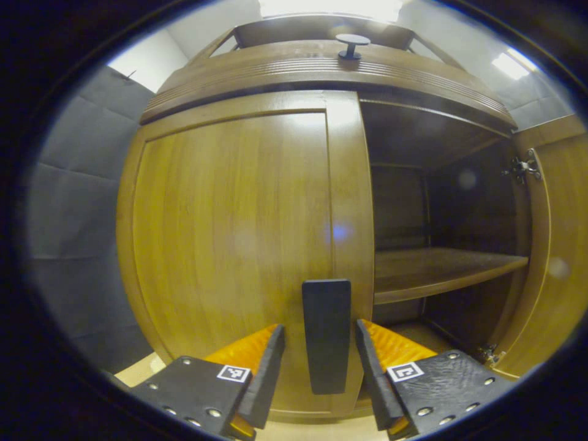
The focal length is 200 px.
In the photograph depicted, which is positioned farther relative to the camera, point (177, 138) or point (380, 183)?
point (380, 183)

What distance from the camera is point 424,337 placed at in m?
0.347

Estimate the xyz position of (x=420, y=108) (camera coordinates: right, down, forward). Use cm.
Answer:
(15.2, -16.2, 16.7)

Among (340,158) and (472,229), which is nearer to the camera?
(340,158)

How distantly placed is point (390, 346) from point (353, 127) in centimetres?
20.6

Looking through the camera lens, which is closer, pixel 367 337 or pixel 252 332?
pixel 367 337

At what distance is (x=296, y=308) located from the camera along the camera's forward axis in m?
0.159

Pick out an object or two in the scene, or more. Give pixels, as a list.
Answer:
- inner shelf (443,269)
- shoe cabinet (326,67)

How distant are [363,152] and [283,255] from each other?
0.127 m

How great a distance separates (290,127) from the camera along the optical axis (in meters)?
0.168

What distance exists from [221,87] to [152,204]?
0.567ft

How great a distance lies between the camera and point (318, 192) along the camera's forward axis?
0.536 feet

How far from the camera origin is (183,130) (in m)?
0.175

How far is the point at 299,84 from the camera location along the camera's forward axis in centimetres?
16.9

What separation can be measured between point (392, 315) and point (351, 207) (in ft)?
1.736

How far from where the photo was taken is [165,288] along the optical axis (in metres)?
0.168

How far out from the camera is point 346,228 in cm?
15.9

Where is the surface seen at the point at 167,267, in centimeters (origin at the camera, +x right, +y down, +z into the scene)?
(-13.3, 5.4, 16.8)
